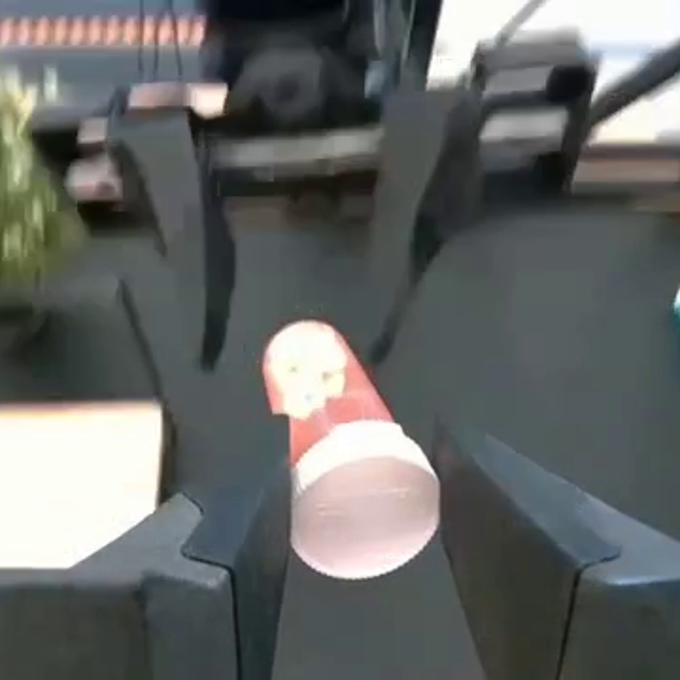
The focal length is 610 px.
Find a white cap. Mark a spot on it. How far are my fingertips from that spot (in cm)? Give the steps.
Where the fingertips would meet: at (366, 452), depth ≈ 11.0 cm
White cap: at (365, 493), depth ≈ 9.8 cm
Ahead = object depth − fingertip depth = 9.8 − 11.0 = -1.2 cm
Right of the fingertips ≈ -0.1 cm
Down from the fingertips ≈ 0.5 cm
Straight-line distance = √(ahead² + right² + down²) = √((-1.2)² + (-0.1)² + 0.5²) = 1.3 cm
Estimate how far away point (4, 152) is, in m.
0.349
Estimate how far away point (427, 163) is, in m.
0.175
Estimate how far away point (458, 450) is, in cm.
9.2
